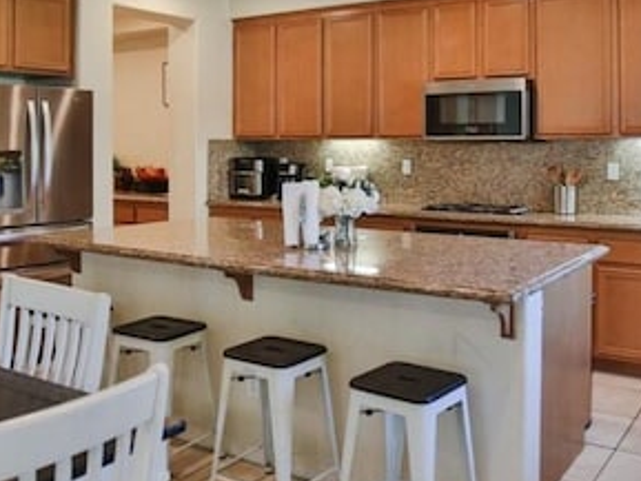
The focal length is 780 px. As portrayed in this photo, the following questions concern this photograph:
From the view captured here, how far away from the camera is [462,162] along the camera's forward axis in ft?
18.3

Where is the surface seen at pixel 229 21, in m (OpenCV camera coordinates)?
(-0.74, -1.78, 6.20)

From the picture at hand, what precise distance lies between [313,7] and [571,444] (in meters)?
3.80

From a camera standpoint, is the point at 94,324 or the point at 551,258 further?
the point at 551,258

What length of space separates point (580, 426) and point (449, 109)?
2481mm

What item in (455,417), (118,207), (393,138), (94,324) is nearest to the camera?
(94,324)

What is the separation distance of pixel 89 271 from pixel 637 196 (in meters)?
3.32

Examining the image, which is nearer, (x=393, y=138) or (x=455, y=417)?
(x=455, y=417)

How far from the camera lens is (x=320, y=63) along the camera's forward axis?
5795mm

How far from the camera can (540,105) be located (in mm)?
4897

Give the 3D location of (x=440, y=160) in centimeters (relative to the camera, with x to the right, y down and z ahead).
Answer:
(88, -59, 566)

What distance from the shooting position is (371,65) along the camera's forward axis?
5.57 meters

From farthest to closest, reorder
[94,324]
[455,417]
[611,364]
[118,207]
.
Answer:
1. [118,207]
2. [611,364]
3. [455,417]
4. [94,324]

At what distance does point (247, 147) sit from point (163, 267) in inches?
123

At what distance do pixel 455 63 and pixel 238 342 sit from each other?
2800 millimetres

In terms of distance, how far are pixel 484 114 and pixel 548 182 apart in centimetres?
66

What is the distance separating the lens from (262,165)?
20.0 feet

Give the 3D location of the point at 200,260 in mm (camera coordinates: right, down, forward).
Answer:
(-454, 71, 2988)

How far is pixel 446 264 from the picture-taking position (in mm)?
2829

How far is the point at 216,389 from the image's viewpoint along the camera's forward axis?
134 inches

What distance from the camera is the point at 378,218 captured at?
5.29 m

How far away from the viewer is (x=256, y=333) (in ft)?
10.6
